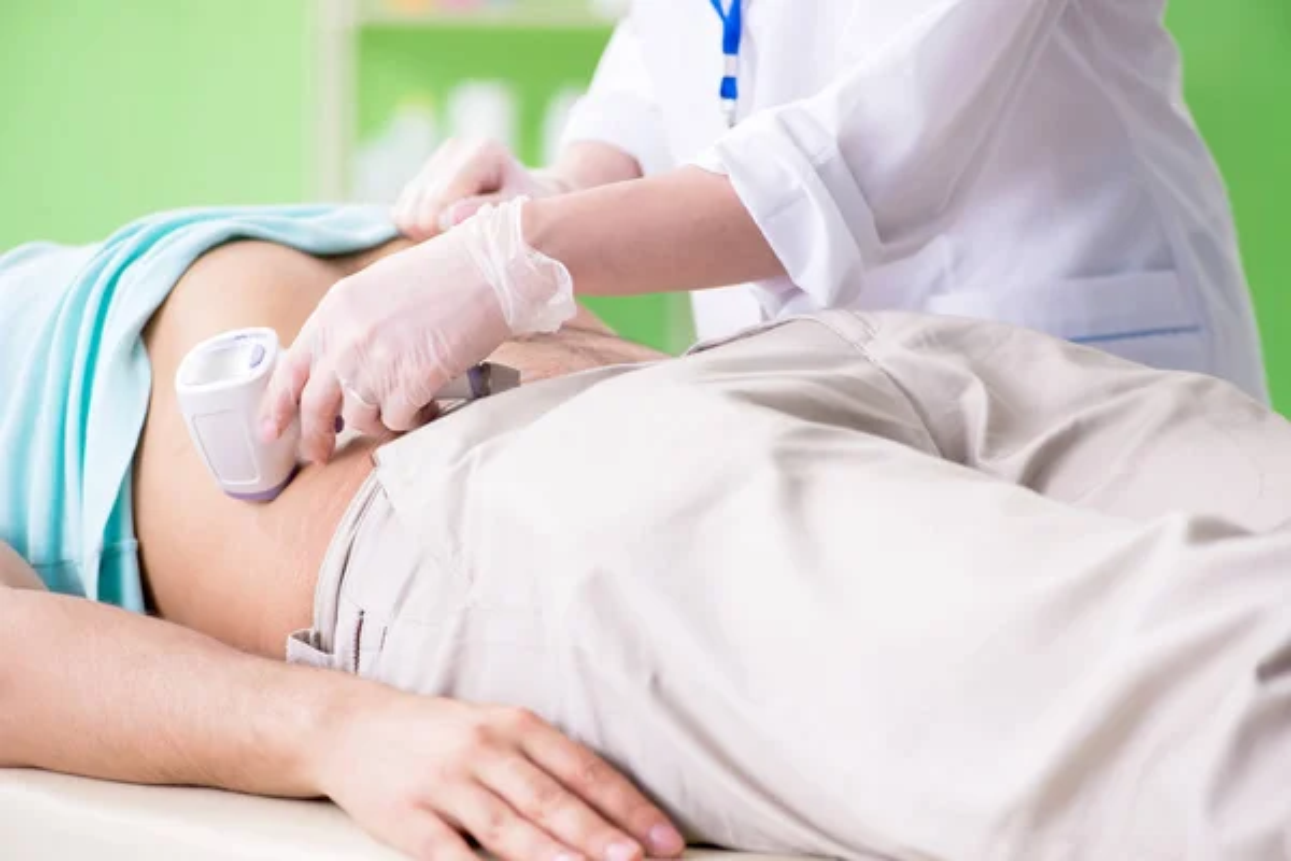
Camera distance of the white handheld device? Answer in a sentence.

From the lens, the white handheld device is about 130 cm away.

Camera distance of the white latex glove located at <414, 330>? Answer in a sentence.

From the lens, the white latex glove located at <414, 330> is about 134 cm away.

Camera distance of the spot at <50, 388>? Answer in a sentence.

From the lens, the spot at <50, 388> is about 147 cm away.

Camera distance of the spot at <850, 595>? Answer in a sentence.

From the lens, the spot at <850, 595> is about 110 cm away.

Camera distance of the spot at <1216, 629>? Answer in a sentence.

From the lens, the spot at <1216, 629> is about 103 cm away.

Camera distance of the spot at <104, 664>? Answer in a sentence.

From the lens, the spot at <104, 664> is about 126 cm away.

How far off is the white handheld device located at <239, 394> from the white latex glove located at <414, 330>? Answer in a sentence.

From the white latex glove located at <414, 330> to the white handheld device located at <239, 394> it is 10 cm.

